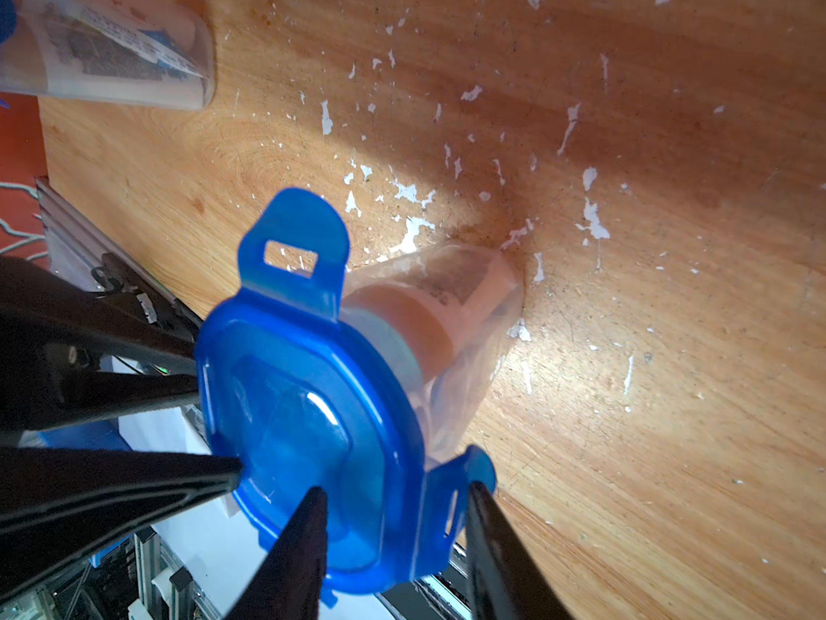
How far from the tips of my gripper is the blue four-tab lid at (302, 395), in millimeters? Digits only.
37
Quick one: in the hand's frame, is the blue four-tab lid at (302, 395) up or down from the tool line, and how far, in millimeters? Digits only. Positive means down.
-22
